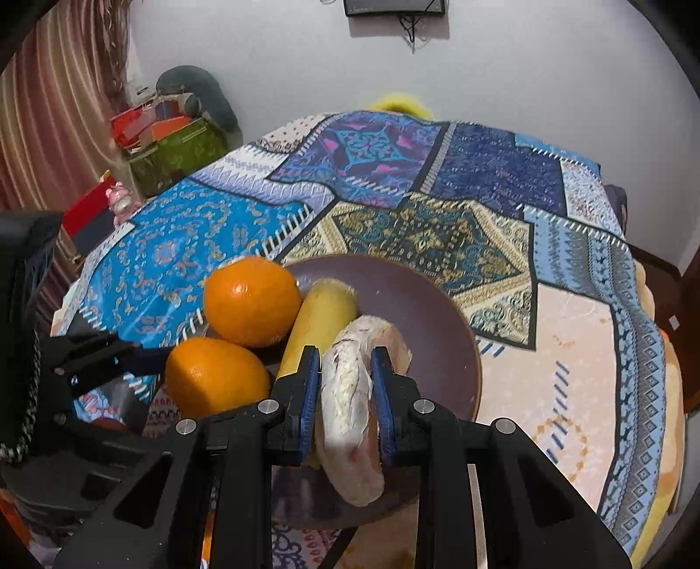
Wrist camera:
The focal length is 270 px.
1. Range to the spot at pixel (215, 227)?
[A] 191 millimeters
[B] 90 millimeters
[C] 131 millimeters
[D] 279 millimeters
D
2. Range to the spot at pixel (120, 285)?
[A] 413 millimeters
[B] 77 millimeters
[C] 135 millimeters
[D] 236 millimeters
D
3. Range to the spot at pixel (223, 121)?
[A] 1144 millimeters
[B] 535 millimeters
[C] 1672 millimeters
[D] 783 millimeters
A
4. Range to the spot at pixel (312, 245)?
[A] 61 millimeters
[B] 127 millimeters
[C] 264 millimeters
C
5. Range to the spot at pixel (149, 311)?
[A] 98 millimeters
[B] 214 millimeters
B
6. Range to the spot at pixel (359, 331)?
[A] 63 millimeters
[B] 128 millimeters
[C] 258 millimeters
B
